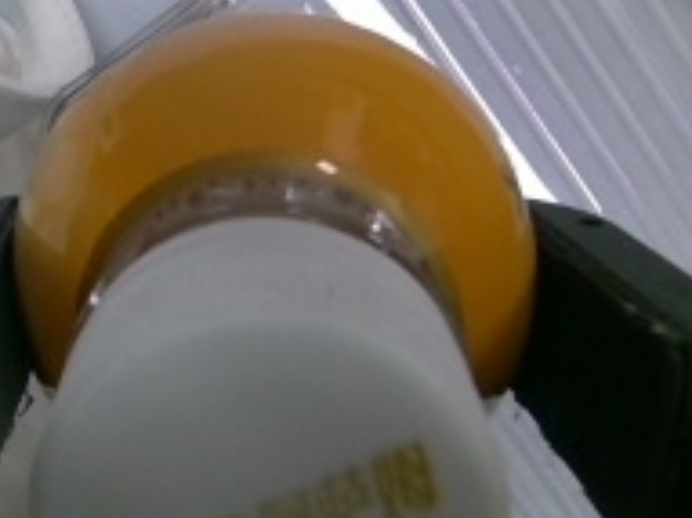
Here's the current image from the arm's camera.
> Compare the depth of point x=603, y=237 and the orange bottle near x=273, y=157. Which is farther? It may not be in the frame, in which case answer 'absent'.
Point x=603, y=237.
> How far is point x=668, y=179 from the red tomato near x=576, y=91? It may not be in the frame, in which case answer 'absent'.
absent
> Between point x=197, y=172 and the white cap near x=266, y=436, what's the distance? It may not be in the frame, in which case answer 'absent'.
Roughly 0.029 metres.
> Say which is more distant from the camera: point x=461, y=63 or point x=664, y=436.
Point x=461, y=63.
